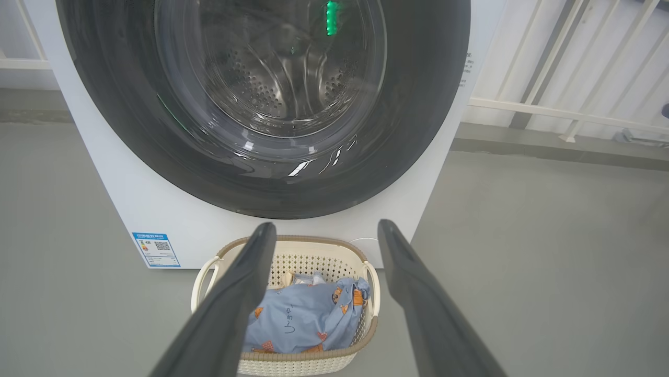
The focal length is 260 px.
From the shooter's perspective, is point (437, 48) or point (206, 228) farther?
point (206, 228)

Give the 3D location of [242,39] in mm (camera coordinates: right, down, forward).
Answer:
(-123, -197, 350)

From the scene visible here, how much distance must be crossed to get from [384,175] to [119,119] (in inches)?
14.52

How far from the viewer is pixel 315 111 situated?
415mm

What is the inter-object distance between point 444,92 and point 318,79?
180 millimetres

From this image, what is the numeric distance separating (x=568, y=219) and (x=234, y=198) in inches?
42.82

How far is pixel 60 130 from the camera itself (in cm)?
102.8

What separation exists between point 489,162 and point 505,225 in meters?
0.455

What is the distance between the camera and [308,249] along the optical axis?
0.531 meters

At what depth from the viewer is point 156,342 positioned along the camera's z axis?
45.2 centimetres

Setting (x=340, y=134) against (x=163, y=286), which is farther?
(x=163, y=286)

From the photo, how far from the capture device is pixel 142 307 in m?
0.499

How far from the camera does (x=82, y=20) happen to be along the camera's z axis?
0.263 m

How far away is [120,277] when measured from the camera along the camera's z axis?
1.779 ft

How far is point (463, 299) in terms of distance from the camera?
0.581 metres

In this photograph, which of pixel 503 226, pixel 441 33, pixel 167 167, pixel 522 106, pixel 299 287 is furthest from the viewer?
pixel 522 106

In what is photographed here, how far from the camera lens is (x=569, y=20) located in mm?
1014

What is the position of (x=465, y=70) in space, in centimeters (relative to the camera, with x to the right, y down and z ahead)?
(18.7, -15.7, 35.7)

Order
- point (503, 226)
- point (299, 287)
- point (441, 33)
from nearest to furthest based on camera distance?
point (441, 33) → point (299, 287) → point (503, 226)

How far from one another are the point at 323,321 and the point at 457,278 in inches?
15.05

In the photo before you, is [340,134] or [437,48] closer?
[437,48]

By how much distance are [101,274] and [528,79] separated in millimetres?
1737

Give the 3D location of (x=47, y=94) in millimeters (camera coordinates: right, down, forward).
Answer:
(-1185, -370, 1013)
